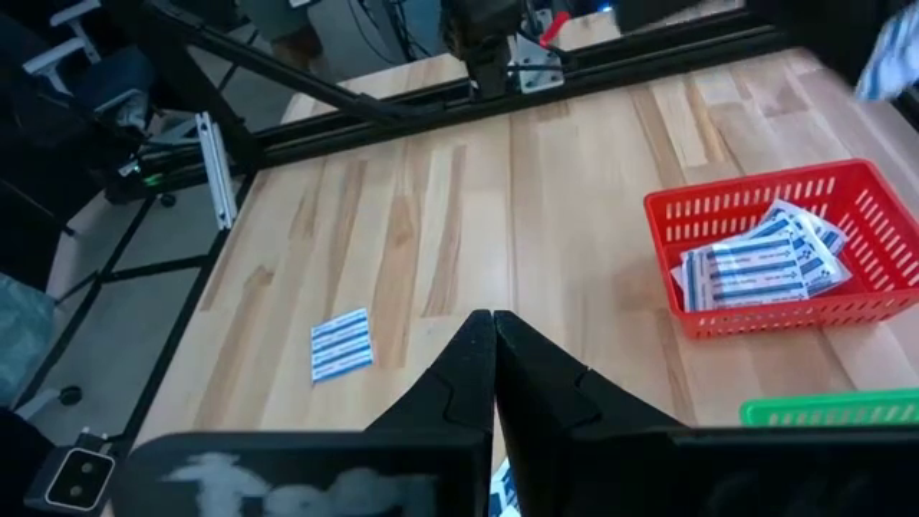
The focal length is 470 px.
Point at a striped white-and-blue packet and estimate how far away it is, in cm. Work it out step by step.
Position in the image: (342, 351)
Edge pixels: (311, 355), (370, 335)
Apparent span = sqrt((370 - 311)^2 + (355 - 335)^2) = 62 px
True span ≈ 6.0 cm
Distance from the camera = focal length * true span / apparent span = 470 * 6.0 / 62 = 45.5 cm
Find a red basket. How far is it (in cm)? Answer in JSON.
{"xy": [697, 214], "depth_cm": 37.2}
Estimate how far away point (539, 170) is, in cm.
50.7
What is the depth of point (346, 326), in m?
0.45
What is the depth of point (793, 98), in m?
0.46
